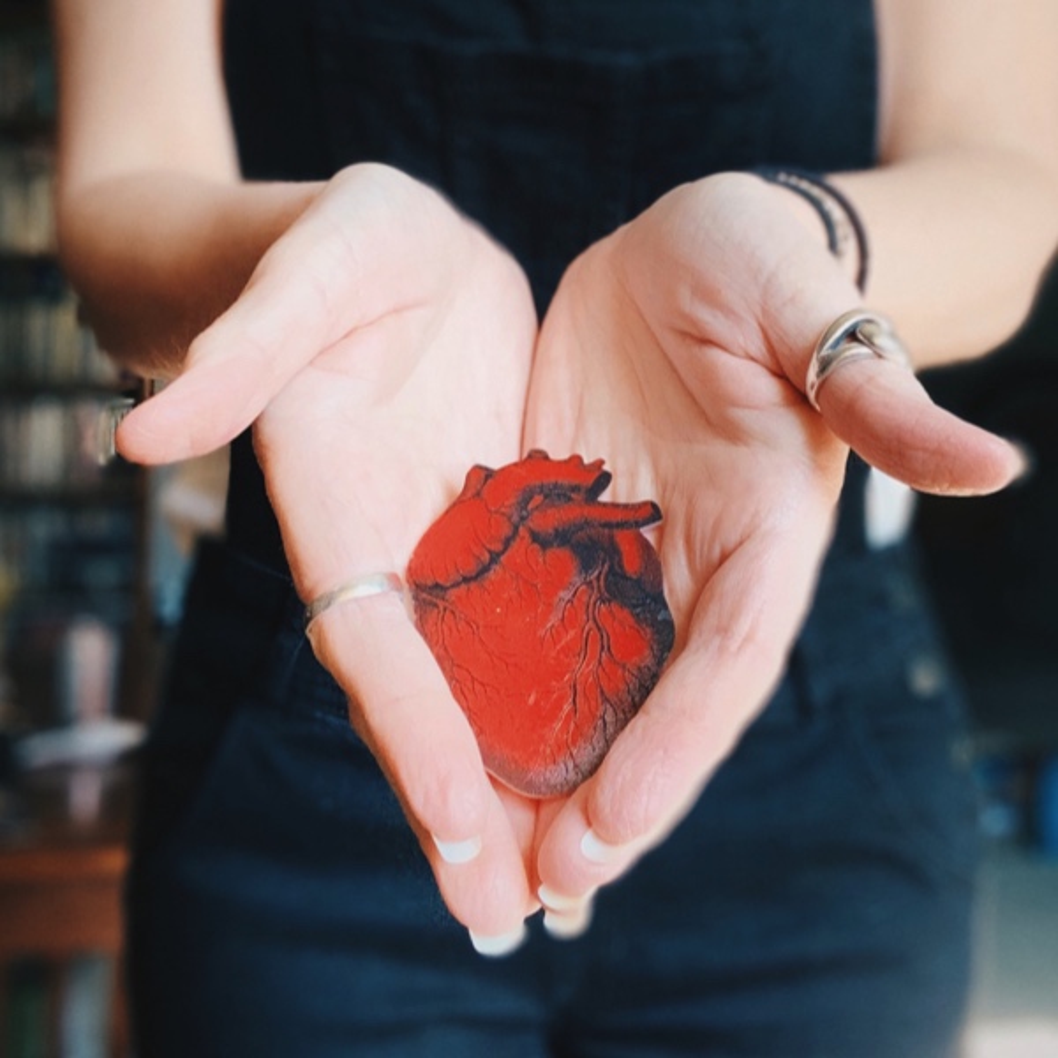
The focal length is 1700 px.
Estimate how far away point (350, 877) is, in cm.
48.5
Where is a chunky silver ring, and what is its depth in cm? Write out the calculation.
Location: (852, 348)
Edges: (804, 378), (891, 325)
Span in the image = √((891 - 804)² + (378 - 325)²) = 102 px
True span ≈ 2.0 cm
Depth = focal length × true span / span in the image = 1700 × 2.0 / 102 = 33.3 cm
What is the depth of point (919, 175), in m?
0.408
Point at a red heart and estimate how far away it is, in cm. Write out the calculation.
Location: (542, 614)
Edges: (531, 452), (556, 794)
Span in the image = √((556 - 531)² + (794 - 452)²) = 343 px
True span ≈ 7.1 cm
Depth = focal length × true span / span in the image = 1700 × 7.1 / 343 = 35.2 cm
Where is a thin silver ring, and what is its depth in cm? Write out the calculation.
Location: (353, 593)
Edges: (305, 610), (399, 575)
Span in the image = √((399 - 305)² + (610 - 575)²) = 100 px
True span ≈ 2.0 cm
Depth = focal length × true span / span in the image = 1700 × 2.0 / 100 = 34.0 cm
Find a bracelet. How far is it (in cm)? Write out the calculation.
Location: (827, 212)
Edges: (776, 166), (868, 265)
Span in the image = √((868 - 776)² + (265 - 166)²) = 135 px
True span ≈ 3.1 cm
Depth = focal length × true span / span in the image = 1700 × 3.1 / 135 = 39.0 cm
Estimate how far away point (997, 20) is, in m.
0.418
